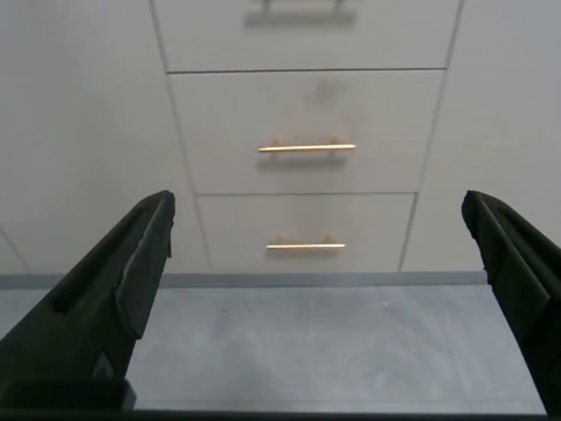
Under 0.66m from the camera, point <28, 254>? Write 1 for yes and 0 for no.
0

Need depth of point <226, 328> from the camera.
0.853m.

Looking at this photo, what's the depth of point <125, 80>?
0.579m.

What's the distance to point <511, 144> from the camera position?
0.629m.

